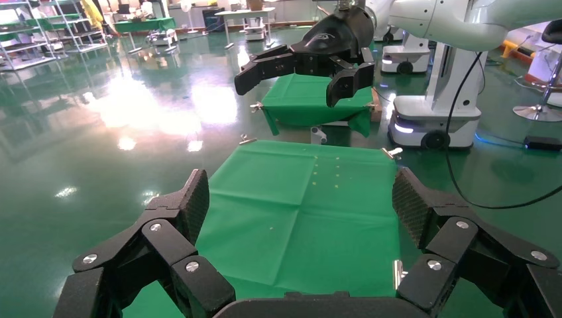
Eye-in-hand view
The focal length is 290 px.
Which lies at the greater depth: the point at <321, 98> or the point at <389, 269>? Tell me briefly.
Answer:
The point at <321, 98> sits farther back.
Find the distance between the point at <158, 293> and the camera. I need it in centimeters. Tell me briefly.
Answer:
About 62.3 centimetres.
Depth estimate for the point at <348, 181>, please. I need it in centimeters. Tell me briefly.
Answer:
Roughly 95.1 centimetres from the viewpoint.
